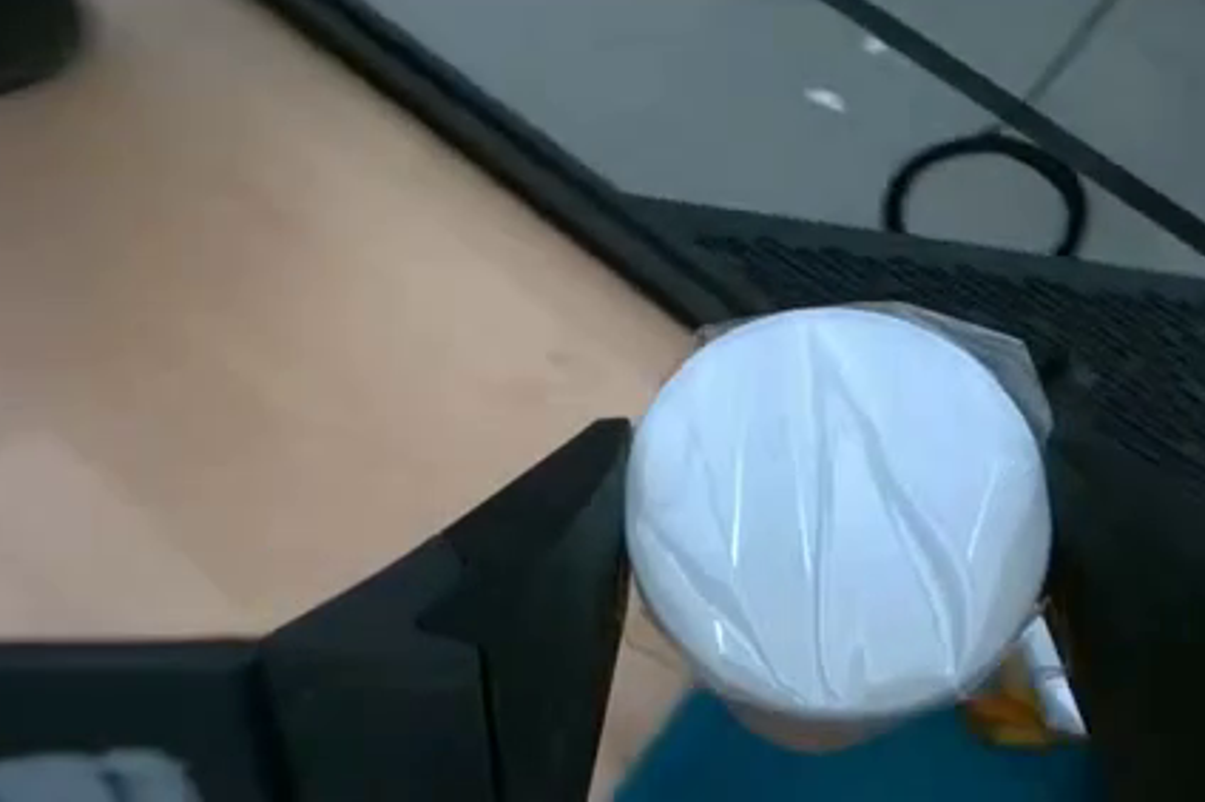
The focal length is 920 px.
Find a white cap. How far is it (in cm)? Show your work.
Position in the image: (836, 501)
Endpoints: (629, 513), (1047, 513)
Apparent size = 1047 − 629 = 418 px
Real size ≈ 4.3 cm
Distance from the camera = focal length × real size / apparent size = 920 × 4.3 / 418 = 9.5 cm
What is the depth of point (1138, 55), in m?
1.781
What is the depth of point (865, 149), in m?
1.527
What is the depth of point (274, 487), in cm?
27.9
